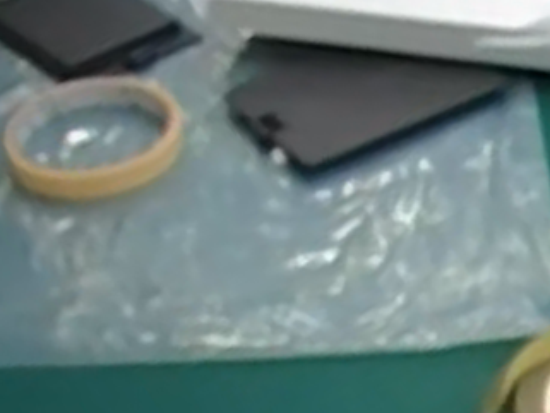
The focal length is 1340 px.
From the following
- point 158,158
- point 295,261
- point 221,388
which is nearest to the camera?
point 221,388

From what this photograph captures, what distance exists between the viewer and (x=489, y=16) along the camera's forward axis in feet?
2.143

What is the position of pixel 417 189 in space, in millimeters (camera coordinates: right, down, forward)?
(63, -7, 596)

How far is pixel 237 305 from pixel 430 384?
0.287 ft

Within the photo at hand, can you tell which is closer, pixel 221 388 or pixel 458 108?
pixel 221 388

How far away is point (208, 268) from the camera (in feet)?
1.818

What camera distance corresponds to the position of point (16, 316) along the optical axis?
0.548 m

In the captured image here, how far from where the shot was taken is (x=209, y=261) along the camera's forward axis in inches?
21.96

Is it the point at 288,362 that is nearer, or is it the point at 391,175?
the point at 288,362

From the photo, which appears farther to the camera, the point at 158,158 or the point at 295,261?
the point at 158,158

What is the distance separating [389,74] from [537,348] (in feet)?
0.764

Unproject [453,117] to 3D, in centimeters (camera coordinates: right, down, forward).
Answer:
(8.4, -4.2, 63.9)

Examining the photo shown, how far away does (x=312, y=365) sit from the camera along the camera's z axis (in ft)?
1.679

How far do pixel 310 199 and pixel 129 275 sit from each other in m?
0.091

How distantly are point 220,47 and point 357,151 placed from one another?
137mm

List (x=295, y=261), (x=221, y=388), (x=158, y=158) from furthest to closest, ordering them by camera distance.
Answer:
(x=158, y=158) > (x=295, y=261) > (x=221, y=388)

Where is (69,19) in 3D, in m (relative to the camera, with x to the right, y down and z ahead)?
(-0.128, -0.116, 0.837)

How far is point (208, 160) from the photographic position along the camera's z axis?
2.050 ft

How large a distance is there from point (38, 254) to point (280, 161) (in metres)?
0.121

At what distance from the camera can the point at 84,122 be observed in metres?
0.676

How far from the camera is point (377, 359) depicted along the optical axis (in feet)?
1.680

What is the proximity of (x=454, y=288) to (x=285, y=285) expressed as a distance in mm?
68

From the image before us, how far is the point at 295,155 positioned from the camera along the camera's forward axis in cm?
62.4
